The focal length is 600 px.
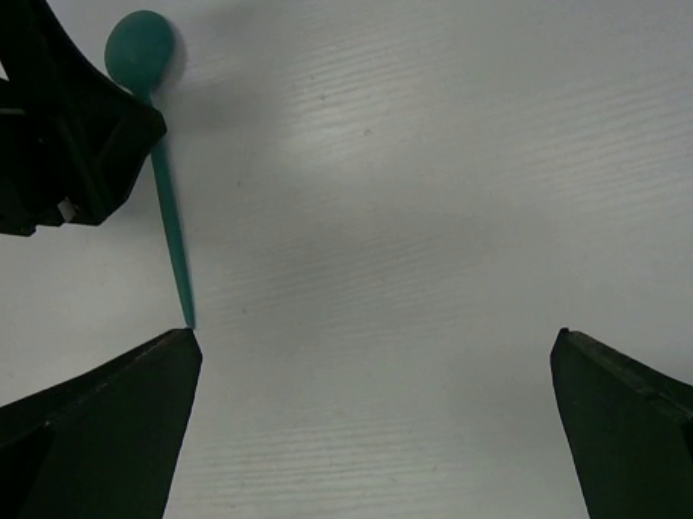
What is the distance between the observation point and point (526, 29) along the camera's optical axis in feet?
0.891

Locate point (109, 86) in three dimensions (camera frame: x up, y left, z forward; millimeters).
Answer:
(74, 102, 259)

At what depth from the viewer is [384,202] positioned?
29.8 cm

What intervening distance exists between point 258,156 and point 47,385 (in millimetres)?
195

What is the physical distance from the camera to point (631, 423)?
100 millimetres

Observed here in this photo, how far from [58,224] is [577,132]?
0.227m

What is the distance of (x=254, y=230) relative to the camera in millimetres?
318

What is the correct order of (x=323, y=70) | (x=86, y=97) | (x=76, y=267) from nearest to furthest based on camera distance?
(x=86, y=97)
(x=323, y=70)
(x=76, y=267)

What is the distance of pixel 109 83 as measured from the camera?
0.258 m

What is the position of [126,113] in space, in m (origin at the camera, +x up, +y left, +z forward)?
(0.067, 0.101, 0.276)

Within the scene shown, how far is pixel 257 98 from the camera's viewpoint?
0.311 m

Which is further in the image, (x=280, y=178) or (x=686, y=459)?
(x=280, y=178)

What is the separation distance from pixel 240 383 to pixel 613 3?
264mm

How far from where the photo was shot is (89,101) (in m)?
0.252

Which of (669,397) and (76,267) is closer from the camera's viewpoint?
(669,397)

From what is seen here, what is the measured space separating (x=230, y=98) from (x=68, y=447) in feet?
0.828

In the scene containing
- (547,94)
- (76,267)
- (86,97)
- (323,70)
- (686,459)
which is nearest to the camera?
(686,459)

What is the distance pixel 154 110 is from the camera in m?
0.299

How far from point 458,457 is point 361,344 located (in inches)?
2.96

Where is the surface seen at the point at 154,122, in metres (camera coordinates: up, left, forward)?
(0.068, 0.095, 0.298)

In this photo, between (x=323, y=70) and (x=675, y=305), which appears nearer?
(x=675, y=305)

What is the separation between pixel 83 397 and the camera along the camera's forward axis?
9.9 centimetres

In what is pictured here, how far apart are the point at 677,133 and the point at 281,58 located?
19.3 centimetres
